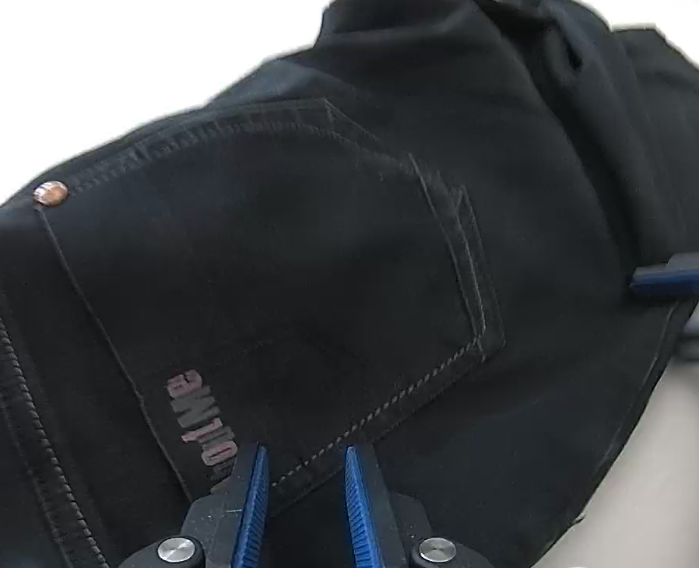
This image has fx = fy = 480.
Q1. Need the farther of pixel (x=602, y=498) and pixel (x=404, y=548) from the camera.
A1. Pixel (x=602, y=498)

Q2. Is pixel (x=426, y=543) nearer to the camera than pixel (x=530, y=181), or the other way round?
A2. Pixel (x=426, y=543)

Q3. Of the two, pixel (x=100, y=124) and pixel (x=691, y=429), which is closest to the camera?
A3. Pixel (x=691, y=429)

